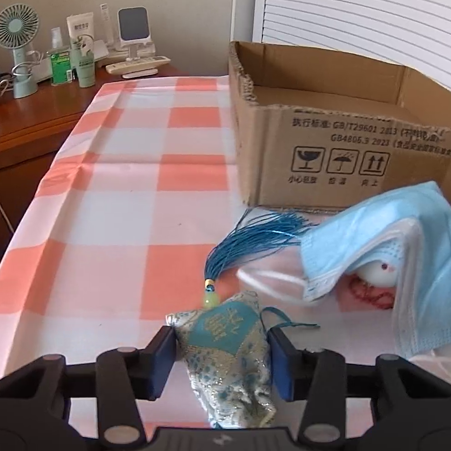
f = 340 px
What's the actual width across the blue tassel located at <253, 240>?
2.6 cm.
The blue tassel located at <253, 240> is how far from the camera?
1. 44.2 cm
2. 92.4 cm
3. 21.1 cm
3
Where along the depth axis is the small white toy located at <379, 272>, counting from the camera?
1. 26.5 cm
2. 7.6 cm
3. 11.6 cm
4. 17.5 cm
4
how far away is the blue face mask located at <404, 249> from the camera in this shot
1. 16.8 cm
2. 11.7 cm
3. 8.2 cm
2
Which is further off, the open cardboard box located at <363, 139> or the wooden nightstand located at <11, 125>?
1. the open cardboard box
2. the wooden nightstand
2
